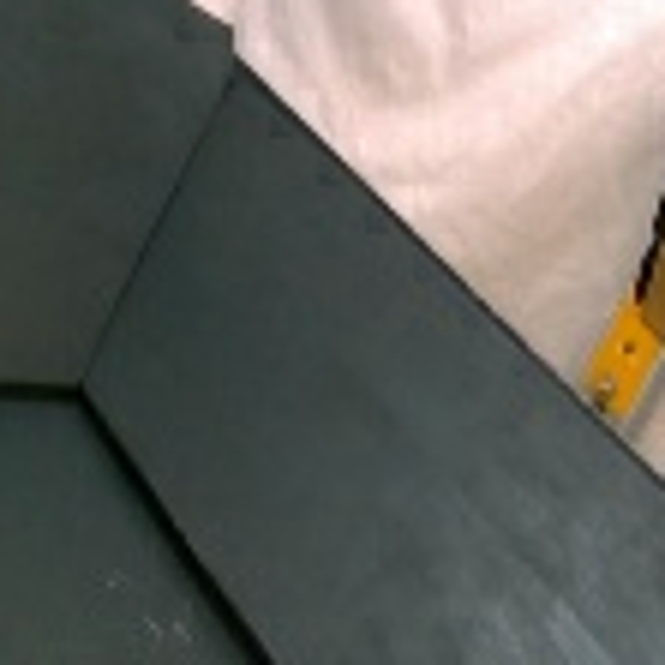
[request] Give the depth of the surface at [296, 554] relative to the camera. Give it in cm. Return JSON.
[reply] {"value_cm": 48.1}
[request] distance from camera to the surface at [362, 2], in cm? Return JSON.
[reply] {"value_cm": 74.2}
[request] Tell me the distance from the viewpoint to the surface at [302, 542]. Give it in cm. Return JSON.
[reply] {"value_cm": 48.4}
